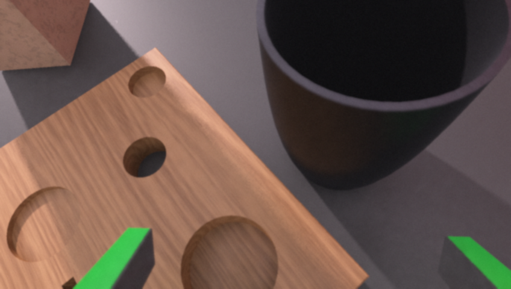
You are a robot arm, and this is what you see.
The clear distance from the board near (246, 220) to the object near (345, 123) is 0.9 centimeters.
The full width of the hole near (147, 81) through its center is 2.0 centimeters.
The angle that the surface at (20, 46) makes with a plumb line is 0°.
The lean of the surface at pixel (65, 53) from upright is 0°.
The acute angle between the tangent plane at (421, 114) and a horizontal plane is 90°.
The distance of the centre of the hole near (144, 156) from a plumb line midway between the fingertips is 8.1 centimeters.
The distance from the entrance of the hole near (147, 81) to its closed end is 0.6 centimeters.
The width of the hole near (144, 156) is 2.1 centimeters.
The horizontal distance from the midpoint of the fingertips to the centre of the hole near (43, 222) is 10.9 centimeters.
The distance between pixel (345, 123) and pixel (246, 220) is 7.5 centimeters.
